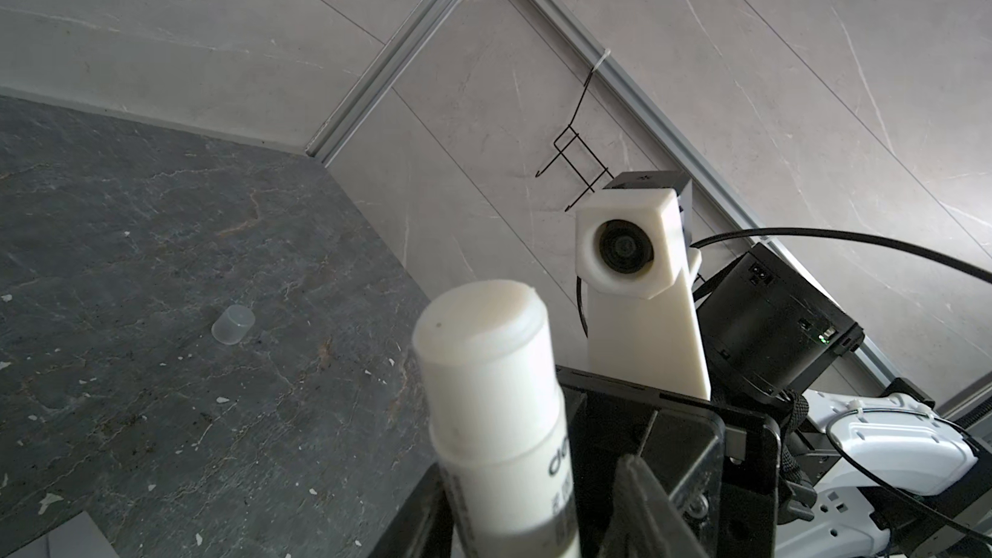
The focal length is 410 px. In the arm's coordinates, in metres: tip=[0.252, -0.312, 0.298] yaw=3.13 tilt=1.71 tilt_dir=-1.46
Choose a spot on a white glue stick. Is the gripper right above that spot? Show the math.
White glue stick: at (518, 555)
Where the gripper would land: below the picture
Error right in the picture ≈ -0.007 m
Error up in the picture ≈ -0.021 m, ignoring height (the point only appears above the landing spot because of the viewpoint)
Picture right, in the arm's axes = (cos(yaw), sin(yaw)) = (cos(3.13), sin(3.13)) = (-1.000, 0.012)
Picture up, in the arm's axes = (-sin(yaw), cos(yaw)) = (-0.012, -1.000)
Move = error right × picture right + error up × picture up = -0.007 × (-1.000, 0.012) + (-0.021) × (-0.012, -1.000) = (0.007, 0.021) m
Goal = tip + move = (0.252, -0.312) + (0.007, 0.021) = (0.259, -0.291) m
Distance to move = √(0.007² + 0.021²) = 0.022 m
Lined up (within 0.02 m)? 0.022 ≥ 0.02, so no
